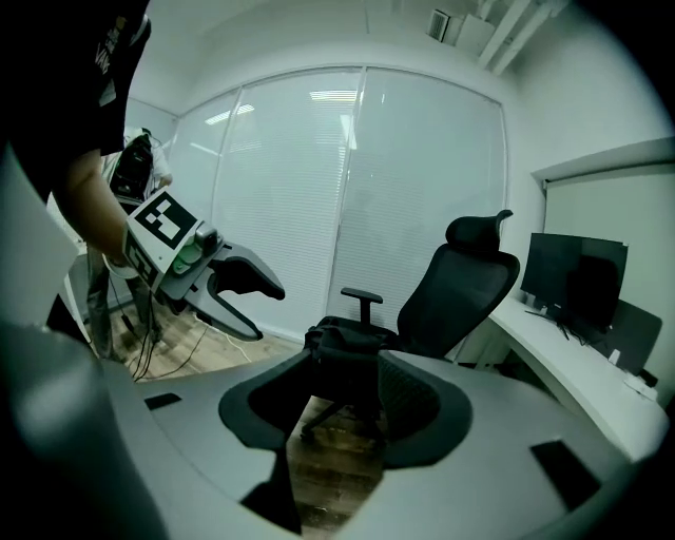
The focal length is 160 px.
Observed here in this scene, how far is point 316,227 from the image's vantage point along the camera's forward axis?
1.110 m

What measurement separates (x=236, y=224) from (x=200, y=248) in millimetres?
1325

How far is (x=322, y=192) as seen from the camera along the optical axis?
105.3 centimetres

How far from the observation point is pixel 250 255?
20.5 cm

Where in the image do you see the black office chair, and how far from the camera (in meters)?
[463, 280], 0.515 meters

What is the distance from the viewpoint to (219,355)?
3.341 ft

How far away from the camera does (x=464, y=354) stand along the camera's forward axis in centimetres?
114.1

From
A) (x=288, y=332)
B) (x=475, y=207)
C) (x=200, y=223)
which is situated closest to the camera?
(x=200, y=223)

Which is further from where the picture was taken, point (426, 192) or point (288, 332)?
point (288, 332)

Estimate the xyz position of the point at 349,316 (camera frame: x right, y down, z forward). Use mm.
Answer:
(84, 347, 1214)

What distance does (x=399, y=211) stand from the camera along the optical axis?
100.7 cm

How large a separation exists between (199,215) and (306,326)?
1.508 m

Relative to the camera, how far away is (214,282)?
160mm

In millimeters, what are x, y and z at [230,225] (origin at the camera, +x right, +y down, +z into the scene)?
(-947, -414, 1206)

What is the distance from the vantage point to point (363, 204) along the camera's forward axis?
103.2 cm

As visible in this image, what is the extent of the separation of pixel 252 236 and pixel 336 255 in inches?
28.20

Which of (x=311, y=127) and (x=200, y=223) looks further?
(x=311, y=127)

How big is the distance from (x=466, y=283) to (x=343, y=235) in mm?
803
